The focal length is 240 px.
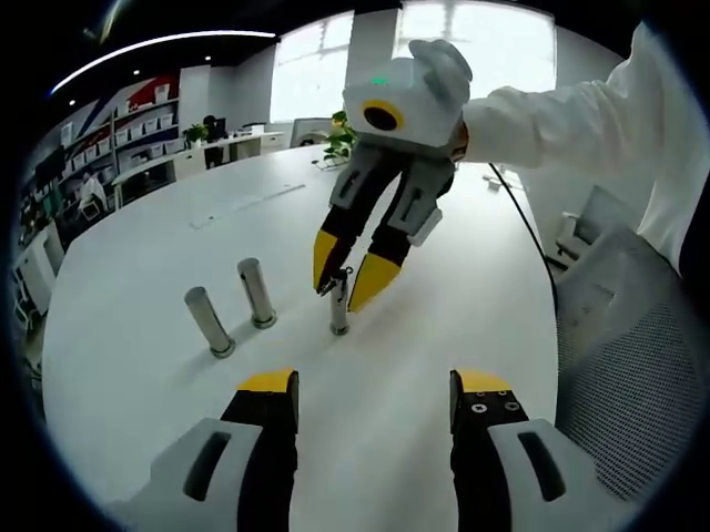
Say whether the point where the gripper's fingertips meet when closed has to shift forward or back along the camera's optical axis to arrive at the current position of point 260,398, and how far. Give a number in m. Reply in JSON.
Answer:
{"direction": "back", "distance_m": 0.038}

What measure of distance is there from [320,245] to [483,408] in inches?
6.14

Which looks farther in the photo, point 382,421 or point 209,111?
point 209,111

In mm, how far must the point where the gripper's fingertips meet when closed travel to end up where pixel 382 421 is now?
58

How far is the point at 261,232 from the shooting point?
34.4 cm

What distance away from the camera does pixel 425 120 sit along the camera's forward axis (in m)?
0.115

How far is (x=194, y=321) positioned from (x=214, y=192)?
477 millimetres

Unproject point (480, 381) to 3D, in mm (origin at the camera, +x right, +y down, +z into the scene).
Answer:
(51, 51, 90)

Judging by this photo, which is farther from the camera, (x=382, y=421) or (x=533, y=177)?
(x=533, y=177)

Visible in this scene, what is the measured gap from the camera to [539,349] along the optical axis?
20.0cm

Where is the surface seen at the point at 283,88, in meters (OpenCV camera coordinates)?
(-1.477, -3.109, 2.893)

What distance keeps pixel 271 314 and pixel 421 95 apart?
0.211m

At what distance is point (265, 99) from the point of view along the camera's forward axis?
317.8 centimetres

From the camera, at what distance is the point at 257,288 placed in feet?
0.588

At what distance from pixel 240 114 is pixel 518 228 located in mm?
5565

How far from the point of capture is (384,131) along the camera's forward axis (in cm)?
13.6

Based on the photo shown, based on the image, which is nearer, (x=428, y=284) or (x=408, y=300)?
(x=408, y=300)

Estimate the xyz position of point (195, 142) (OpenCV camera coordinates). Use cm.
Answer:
(-226.8, -166.8, 207.3)

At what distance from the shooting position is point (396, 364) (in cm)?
18.7

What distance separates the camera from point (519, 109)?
0.158 m

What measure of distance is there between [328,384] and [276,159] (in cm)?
97.8

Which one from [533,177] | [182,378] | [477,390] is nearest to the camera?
[477,390]

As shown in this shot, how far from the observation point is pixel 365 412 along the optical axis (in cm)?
14.9

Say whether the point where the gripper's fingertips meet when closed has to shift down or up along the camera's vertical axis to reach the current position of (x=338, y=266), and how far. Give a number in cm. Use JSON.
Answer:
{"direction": "up", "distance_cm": 6.2}

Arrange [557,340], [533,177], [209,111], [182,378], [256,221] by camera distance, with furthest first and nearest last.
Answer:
[209,111]
[533,177]
[256,221]
[557,340]
[182,378]

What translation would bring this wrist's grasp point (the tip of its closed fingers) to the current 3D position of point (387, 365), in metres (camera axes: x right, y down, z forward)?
(0.011, 0.021, 0.070)

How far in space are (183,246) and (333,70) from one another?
3.451m
